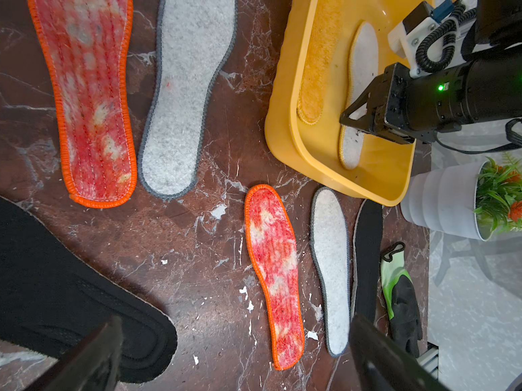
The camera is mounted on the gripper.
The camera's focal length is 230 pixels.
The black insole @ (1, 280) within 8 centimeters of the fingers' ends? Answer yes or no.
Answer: no
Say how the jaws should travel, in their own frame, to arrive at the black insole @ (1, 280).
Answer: 17.4 centimeters left / 3.7 centimeters down / 6.2 centimeters forward
